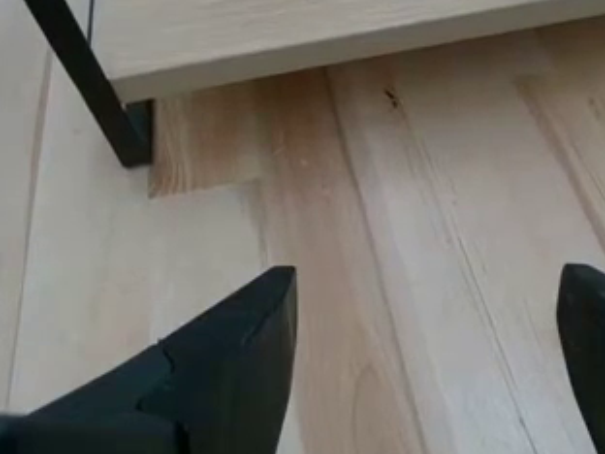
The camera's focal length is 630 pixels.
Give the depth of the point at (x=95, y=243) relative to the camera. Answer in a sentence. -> In camera coordinates, the point at (x=95, y=243) has a depth of 0.242 m.
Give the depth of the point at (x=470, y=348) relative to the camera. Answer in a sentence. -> In camera coordinates, the point at (x=470, y=348) has a depth of 0.199 m.
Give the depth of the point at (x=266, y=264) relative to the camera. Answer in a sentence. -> In camera coordinates, the point at (x=266, y=264) has a depth of 0.227 m.
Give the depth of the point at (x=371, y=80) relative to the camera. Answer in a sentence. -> In camera coordinates, the point at (x=371, y=80) has a depth of 0.270 m.
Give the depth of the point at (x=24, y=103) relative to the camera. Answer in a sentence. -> In camera coordinates, the point at (x=24, y=103) has a depth of 0.288 m.
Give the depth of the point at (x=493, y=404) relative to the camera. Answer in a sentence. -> In camera coordinates, the point at (x=493, y=404) has a depth of 0.189 m.
